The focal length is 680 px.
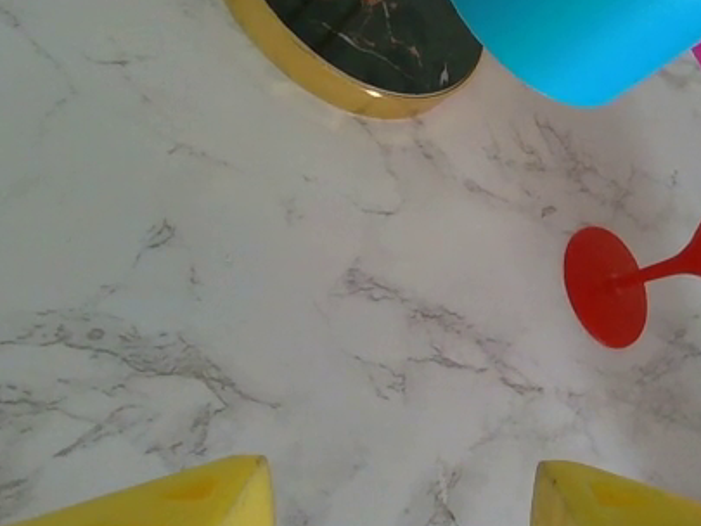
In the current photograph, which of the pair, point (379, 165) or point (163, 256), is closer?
point (163, 256)

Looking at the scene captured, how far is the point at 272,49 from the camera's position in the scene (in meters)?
0.306

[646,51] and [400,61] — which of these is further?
[400,61]

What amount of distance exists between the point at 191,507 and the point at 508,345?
0.282m

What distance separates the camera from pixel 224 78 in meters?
0.296

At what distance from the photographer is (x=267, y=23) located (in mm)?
299

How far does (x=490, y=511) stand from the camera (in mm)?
304

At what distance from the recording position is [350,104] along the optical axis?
0.323 meters

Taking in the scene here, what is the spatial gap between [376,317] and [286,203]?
6.4cm

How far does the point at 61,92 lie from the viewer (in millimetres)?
257

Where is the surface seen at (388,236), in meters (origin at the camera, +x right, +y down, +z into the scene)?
(0.018, -0.012, 0.319)

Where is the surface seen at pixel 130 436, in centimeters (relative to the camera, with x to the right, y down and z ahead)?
(-7.4, 5.9, 23.4)

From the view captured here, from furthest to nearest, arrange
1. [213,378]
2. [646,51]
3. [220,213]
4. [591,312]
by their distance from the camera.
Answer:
[591,312] > [220,213] > [213,378] > [646,51]

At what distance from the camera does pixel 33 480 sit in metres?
0.215

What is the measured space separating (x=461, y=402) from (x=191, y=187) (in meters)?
0.154

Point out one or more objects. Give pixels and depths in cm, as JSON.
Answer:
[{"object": "counter", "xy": [108, 217], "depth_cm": 25.2}]

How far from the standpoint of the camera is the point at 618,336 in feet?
1.271

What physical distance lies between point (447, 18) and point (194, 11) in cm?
13.2
